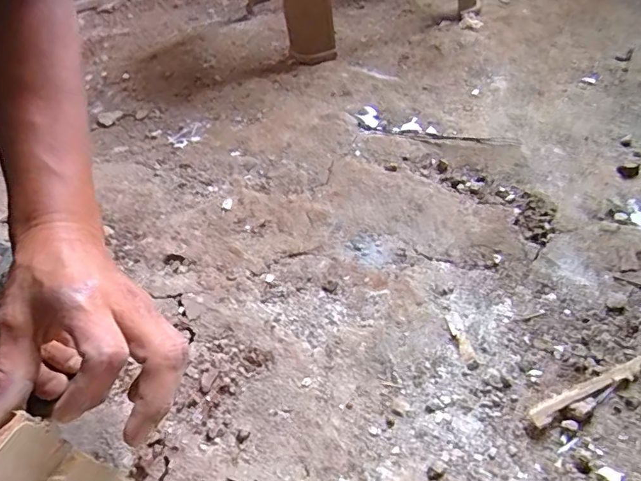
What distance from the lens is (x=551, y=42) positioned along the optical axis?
30.61 inches

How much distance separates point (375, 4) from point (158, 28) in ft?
1.601

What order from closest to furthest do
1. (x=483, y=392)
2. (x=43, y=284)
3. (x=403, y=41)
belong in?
(x=43, y=284) → (x=483, y=392) → (x=403, y=41)

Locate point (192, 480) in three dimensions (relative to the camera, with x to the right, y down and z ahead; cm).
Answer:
(-9.2, 17.3, 34.3)

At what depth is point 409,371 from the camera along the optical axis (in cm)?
38.7

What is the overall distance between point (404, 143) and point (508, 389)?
33.6cm

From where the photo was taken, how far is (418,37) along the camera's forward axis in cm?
81.0

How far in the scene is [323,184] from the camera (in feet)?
1.835

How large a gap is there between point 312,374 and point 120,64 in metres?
0.770

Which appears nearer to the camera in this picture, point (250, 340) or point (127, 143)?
point (250, 340)

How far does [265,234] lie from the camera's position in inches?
20.08

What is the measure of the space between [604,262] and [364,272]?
23.3cm

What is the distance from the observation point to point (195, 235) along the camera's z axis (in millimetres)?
517

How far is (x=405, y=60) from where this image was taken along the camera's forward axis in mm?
766

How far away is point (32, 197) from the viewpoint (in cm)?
33.6

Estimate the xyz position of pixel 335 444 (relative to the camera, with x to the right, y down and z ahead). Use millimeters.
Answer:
(11, 153, 346)

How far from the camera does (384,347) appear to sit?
1.311ft

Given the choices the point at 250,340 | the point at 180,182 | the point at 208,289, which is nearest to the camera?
the point at 250,340

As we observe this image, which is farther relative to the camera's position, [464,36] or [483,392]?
[464,36]

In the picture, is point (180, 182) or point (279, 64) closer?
point (180, 182)

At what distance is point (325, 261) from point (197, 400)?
177 mm

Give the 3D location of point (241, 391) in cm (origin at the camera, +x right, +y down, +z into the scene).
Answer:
(-6.4, 12.4, 38.6)

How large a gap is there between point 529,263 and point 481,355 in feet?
0.380
